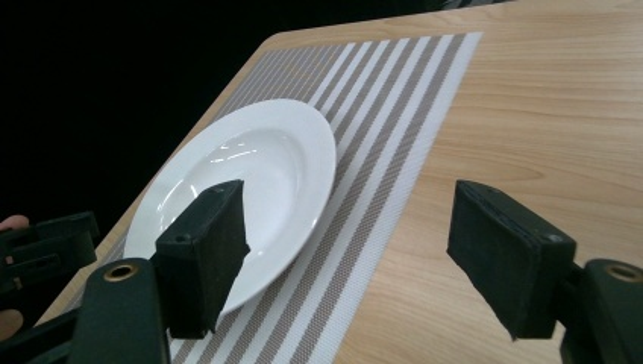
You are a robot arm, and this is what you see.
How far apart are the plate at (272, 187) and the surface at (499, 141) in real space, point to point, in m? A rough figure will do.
0.19 m.
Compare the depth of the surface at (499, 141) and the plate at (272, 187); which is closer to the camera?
The surface at (499, 141).
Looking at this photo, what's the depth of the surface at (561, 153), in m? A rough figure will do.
0.20 m.
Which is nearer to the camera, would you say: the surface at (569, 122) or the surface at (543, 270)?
The surface at (543, 270).
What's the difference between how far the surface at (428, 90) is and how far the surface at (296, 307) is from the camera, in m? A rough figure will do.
0.06 m.
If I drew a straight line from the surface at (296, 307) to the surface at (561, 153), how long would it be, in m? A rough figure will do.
0.19 m.
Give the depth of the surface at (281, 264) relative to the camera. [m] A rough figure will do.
0.20 m.
